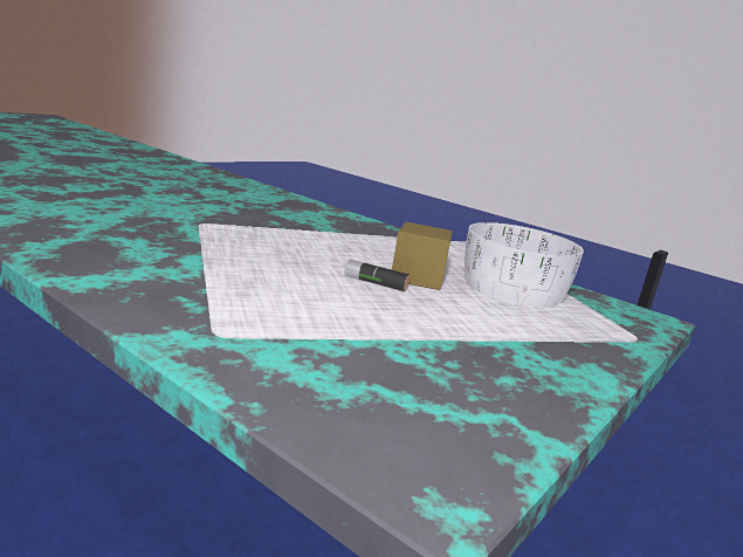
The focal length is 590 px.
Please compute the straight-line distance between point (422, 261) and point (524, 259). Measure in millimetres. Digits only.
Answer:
102
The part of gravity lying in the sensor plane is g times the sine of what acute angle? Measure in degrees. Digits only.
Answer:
72
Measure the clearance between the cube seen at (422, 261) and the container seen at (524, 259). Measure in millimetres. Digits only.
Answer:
17
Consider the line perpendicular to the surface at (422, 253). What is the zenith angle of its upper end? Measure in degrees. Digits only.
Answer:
90
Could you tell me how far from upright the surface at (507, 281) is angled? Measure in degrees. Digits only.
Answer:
10
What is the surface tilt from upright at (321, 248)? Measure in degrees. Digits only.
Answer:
90
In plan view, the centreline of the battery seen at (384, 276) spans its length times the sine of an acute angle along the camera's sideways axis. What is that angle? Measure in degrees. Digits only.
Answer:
72
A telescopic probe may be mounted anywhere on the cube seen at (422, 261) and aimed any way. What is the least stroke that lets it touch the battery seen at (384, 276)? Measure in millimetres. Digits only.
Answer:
10
